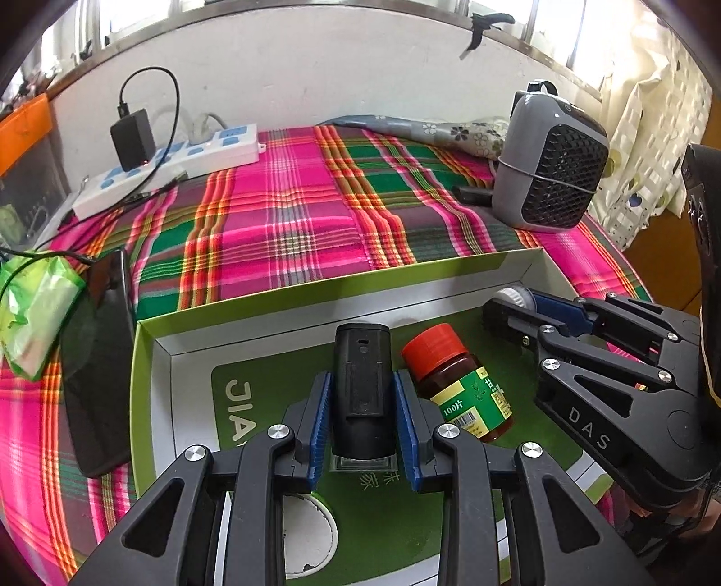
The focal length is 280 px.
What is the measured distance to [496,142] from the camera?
0.289m

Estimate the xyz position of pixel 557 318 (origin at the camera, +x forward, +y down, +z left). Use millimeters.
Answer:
(127, 6, -111)

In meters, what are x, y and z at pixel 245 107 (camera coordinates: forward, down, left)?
(0.293, -0.281, 0.161)

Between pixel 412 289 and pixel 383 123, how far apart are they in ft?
0.951

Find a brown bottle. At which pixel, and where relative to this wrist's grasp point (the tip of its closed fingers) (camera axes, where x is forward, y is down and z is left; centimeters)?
(455,383), offset (-2.6, -0.4, -3.9)

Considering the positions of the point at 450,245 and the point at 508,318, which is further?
the point at 450,245

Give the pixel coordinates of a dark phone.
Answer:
(97, 361)

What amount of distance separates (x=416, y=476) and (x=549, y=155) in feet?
0.751

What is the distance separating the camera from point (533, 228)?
0.214 metres

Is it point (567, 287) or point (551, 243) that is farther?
point (551, 243)

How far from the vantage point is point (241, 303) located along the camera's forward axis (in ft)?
0.376

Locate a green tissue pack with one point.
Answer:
[36, 307]

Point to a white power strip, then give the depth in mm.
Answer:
(180, 167), 224 mm

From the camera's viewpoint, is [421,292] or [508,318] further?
[421,292]

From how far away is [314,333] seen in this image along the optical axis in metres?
0.143

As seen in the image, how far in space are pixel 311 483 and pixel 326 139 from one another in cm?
35.4

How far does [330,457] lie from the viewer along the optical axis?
108 mm

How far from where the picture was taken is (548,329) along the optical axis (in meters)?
0.105

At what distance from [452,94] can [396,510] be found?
1.659 feet

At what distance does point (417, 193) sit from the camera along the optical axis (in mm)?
241

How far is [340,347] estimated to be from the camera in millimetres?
120
